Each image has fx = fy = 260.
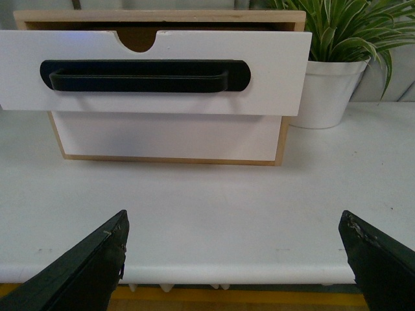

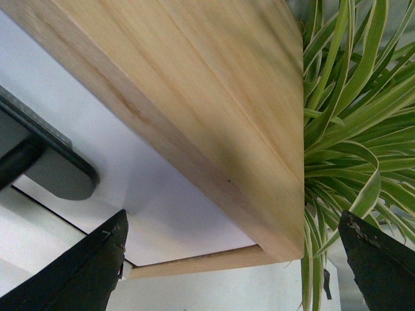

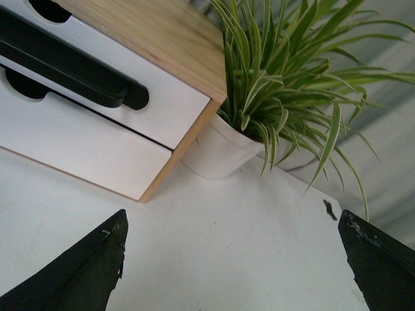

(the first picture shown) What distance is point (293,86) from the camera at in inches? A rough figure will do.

10in or so.

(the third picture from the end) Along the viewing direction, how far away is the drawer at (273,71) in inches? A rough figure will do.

Approximately 10in.

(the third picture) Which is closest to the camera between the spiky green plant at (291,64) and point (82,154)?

Point (82,154) sits closer.

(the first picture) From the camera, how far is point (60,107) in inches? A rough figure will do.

Estimated at 11in.

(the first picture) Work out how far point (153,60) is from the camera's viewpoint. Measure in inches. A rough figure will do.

10in.

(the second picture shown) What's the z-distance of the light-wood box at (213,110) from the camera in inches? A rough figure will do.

3in.

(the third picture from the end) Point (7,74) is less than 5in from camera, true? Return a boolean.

false

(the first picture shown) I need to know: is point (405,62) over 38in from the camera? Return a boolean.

false

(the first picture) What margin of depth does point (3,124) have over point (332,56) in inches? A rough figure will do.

Roughly 3in.

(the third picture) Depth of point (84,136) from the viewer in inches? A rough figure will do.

11in, roughly.

